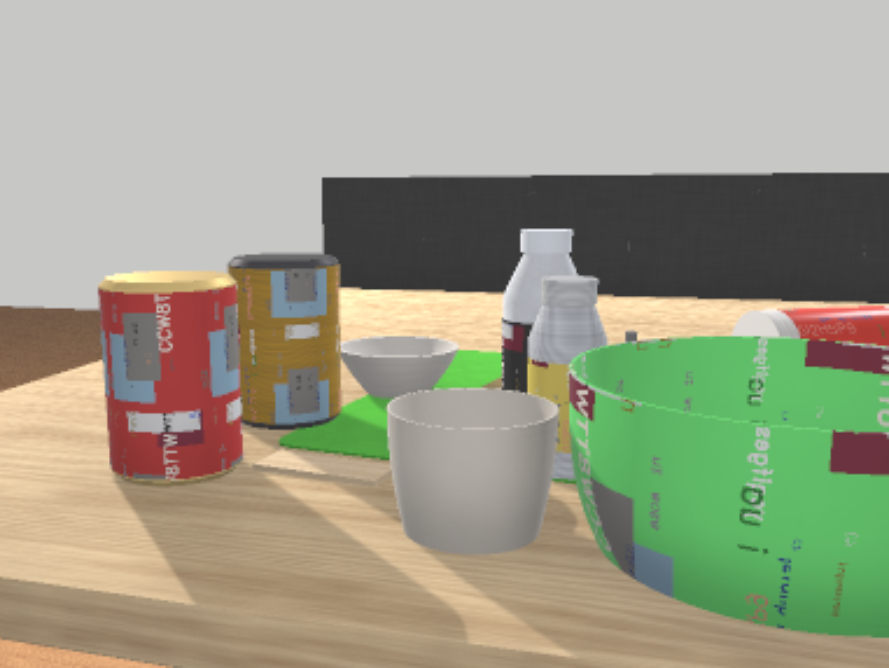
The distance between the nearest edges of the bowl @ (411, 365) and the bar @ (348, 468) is 5.2 inches.
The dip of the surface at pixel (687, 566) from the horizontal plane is 73 deg.
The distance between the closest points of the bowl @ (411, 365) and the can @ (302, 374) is 0.9 inches.
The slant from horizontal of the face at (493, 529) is 79 deg.
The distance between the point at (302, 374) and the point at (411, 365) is 3.9 inches.
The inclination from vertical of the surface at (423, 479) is 6 deg.
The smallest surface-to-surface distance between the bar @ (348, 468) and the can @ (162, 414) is 0.3 inches.
